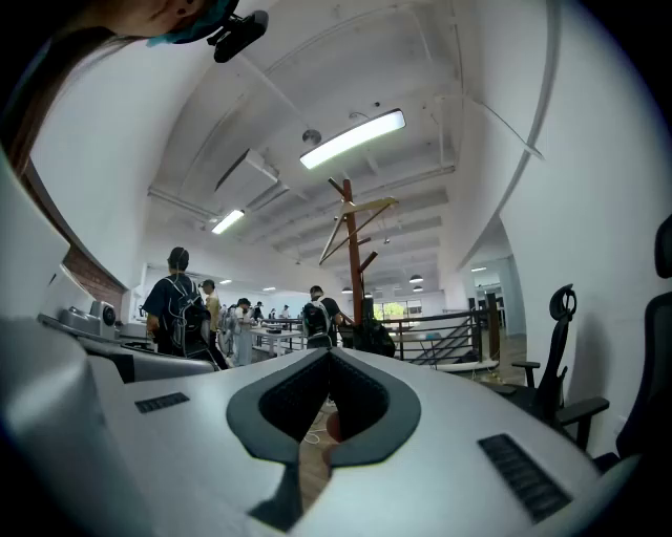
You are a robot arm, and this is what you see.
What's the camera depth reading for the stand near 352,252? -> 52 cm
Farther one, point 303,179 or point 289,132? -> point 303,179
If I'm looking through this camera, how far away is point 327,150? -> 145 cm
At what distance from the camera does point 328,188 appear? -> 269 cm
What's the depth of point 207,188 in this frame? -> 212 cm
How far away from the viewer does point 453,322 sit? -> 267 cm
